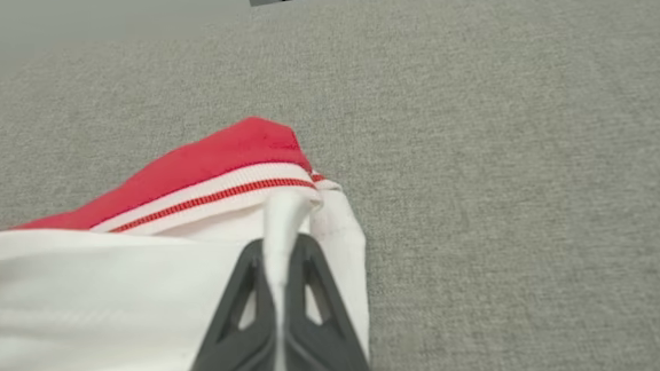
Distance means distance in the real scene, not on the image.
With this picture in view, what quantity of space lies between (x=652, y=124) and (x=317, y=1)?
0.670ft

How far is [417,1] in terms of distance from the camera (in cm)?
31.5

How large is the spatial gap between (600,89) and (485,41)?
0.195ft

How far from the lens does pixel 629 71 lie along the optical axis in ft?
0.75

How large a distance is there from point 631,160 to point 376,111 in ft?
0.30

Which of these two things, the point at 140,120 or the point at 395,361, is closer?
the point at 395,361

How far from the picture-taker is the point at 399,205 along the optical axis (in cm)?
18.9

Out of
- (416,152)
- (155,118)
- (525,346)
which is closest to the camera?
(525,346)

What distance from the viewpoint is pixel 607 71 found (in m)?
0.23

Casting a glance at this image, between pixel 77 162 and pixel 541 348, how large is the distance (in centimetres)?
19.1

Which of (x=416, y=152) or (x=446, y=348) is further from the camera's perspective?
(x=416, y=152)

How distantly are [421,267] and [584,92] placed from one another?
105 mm

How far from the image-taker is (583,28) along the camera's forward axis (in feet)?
0.86

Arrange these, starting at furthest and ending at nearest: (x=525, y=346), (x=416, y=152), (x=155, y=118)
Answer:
(x=155, y=118), (x=416, y=152), (x=525, y=346)

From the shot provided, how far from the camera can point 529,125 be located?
0.21m

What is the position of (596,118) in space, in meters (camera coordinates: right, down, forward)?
(0.093, -0.023, 0.210)

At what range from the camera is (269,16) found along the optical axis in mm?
335

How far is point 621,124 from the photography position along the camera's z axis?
20.6cm

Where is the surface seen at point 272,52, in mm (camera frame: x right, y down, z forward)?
(-30, -69, 291)

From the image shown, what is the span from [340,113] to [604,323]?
124 millimetres

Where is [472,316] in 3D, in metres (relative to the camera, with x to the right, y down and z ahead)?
(0.038, 0.035, 0.155)

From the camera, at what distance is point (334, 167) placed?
0.681ft
